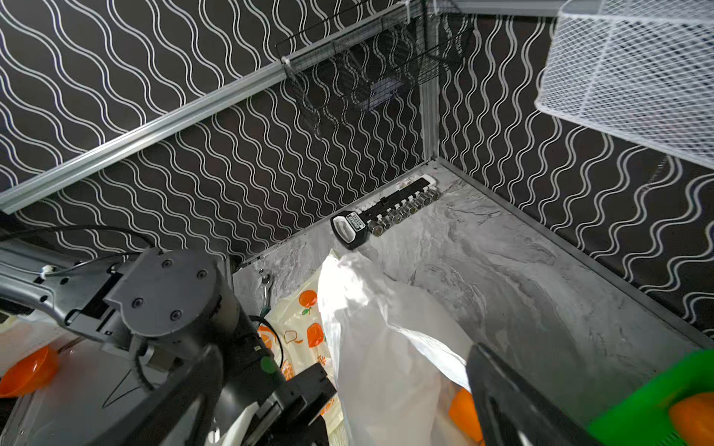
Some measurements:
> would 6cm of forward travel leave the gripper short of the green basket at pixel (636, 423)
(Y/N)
Y.
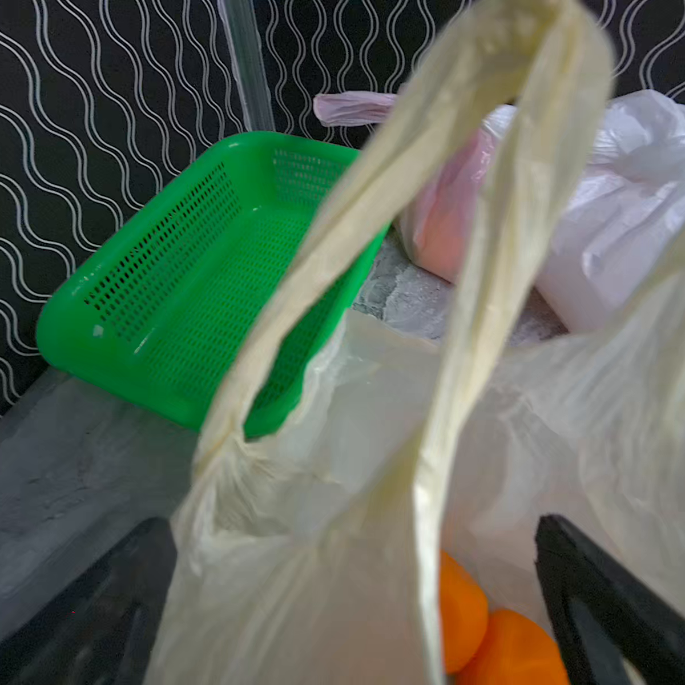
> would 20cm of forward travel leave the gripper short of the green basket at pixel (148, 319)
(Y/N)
Y.
